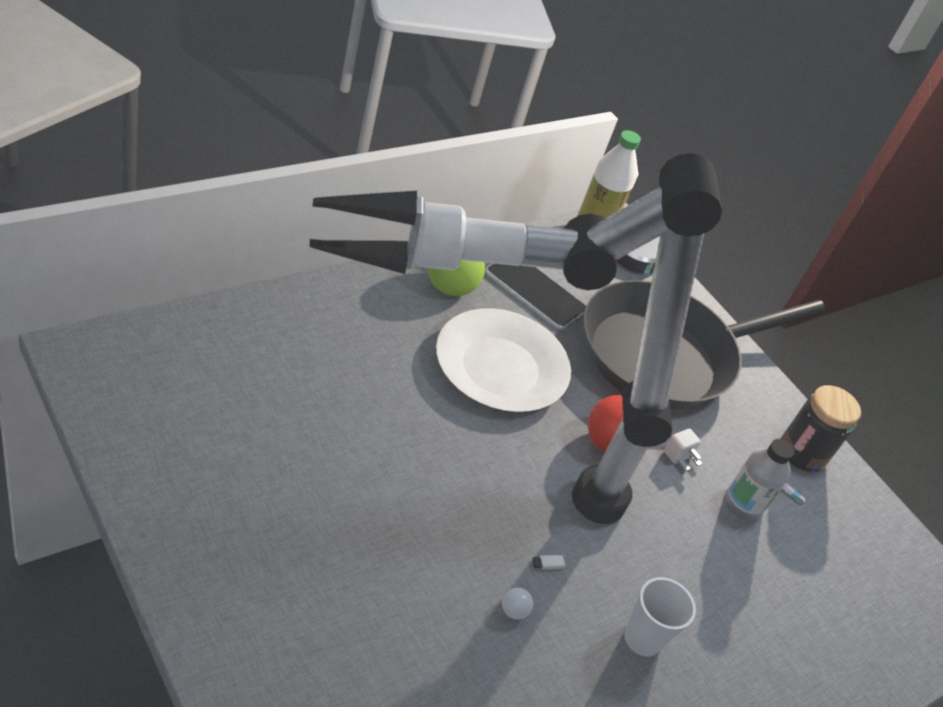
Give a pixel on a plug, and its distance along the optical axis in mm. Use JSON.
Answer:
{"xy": [548, 562], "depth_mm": 1303}

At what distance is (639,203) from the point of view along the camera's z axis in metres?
1.068

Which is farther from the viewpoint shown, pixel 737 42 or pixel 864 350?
pixel 737 42

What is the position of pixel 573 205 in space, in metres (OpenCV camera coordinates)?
(0.183, -0.266, 1.962)

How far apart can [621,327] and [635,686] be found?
58.2 cm

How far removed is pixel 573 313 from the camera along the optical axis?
1621mm

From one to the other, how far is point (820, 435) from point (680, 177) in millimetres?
587

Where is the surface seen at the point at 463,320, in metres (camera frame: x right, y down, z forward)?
(-0.012, -0.047, 1.541)

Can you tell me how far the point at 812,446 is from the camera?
1482mm

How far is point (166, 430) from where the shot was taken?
4.310 ft

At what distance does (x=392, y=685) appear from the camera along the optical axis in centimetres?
115.8

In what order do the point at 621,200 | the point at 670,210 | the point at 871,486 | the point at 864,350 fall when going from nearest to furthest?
the point at 670,210 < the point at 871,486 < the point at 621,200 < the point at 864,350

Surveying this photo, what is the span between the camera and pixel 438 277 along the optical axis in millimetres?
1554

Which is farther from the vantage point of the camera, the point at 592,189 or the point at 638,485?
the point at 592,189

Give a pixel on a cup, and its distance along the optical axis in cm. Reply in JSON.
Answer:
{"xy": [662, 608], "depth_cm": 126.2}

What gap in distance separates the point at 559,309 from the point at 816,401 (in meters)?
0.390

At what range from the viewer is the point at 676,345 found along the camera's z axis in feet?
3.834

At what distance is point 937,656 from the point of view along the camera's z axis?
1355 mm

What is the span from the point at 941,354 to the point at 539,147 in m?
1.612
